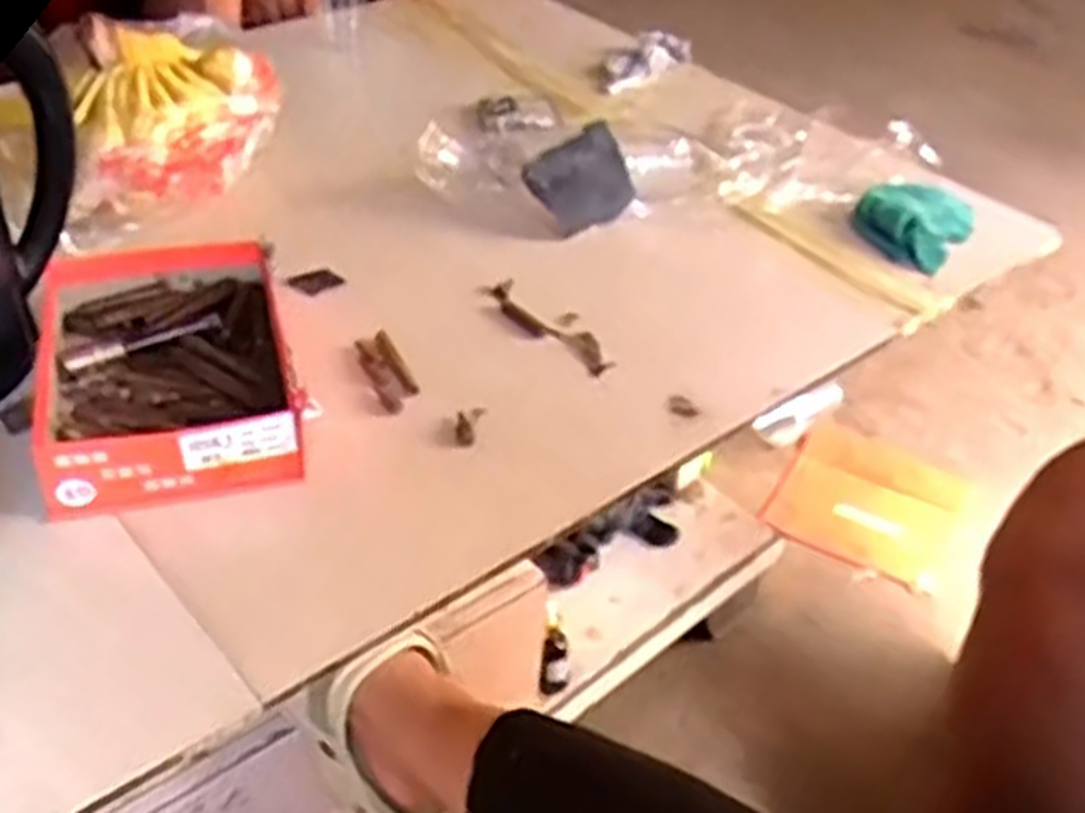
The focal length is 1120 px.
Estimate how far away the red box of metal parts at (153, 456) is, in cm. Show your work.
Opposite edges: (167, 246), (167, 502)
Physical size ≈ 16.7 cm
Size in pixels = 502 - 246 = 256 px
Distance from the camera = focal length * physical size / size in pixels = 1120 * 16.7 / 256 = 73.1 cm
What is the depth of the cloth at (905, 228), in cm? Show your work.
Opposite edges: (861, 195), (948, 255)
Physical size ≈ 9.1 cm
Size in pixels = sqrt((948 - 861)^2 + (255 - 195)^2) = 106 px
Distance from the camera = focal length * physical size / size in pixels = 1120 * 9.1 / 106 = 96.2 cm
